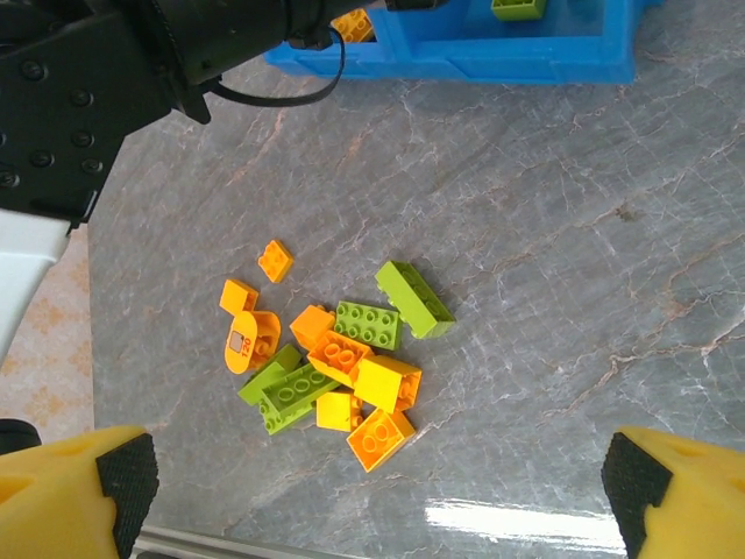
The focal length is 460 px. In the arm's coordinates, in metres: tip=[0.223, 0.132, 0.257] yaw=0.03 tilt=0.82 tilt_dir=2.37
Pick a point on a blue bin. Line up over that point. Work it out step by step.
Blue bin: at (466, 59)
Going straight down, the gripper lands at: (606, 360)
Offset right in the image ≈ -0.065 m
Offset up in the image ≈ 0.197 m
Image right, in the arm's axes = (cos(yaw), sin(yaw)) = (cos(0.03), sin(0.03)) = (1.000, 0.030)
Image up, in the arm's axes = (-sin(yaw), cos(yaw)) = (-0.030, 1.000)
Move = offset right · image right + offset up · image up = -0.065 · (1.000, 0.030) + 0.197 · (-0.030, 1.000) = (-0.071, 0.195) m
Target = tip + move = (0.223, 0.132) + (-0.071, 0.195) = (0.152, 0.327) m
Length of the move = √((-0.071)² + 0.195²) = 0.208 m
Lined up already (within 0.02 m)? 0.208 ≥ 0.02, so no
